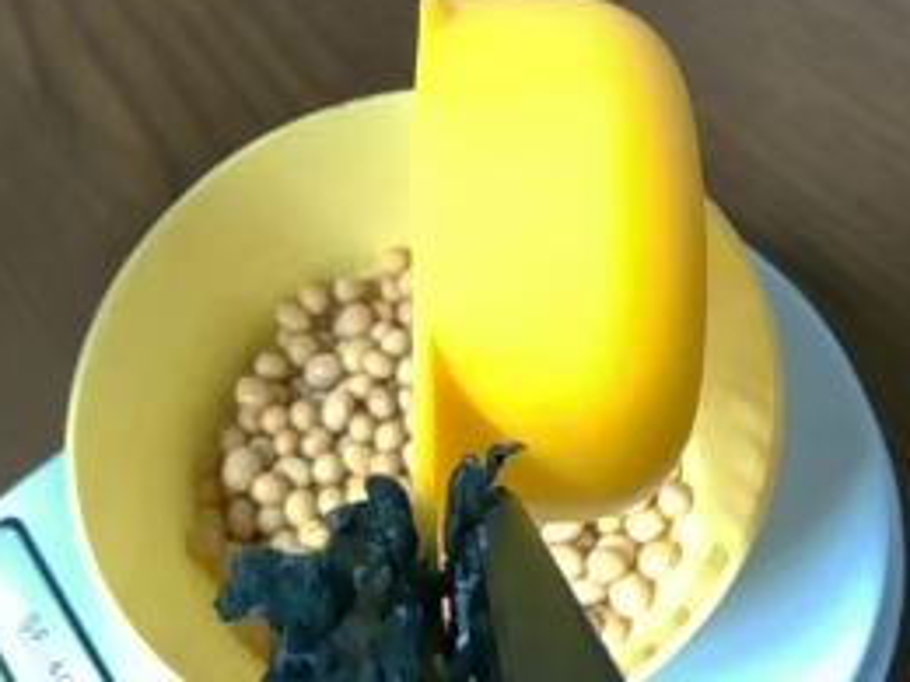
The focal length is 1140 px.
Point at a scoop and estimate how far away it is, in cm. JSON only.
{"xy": [561, 190], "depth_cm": 10.9}
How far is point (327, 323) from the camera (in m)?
0.240
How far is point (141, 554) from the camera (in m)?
0.194
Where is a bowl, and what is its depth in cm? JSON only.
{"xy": [288, 222], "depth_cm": 23.3}
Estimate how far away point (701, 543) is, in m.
0.189
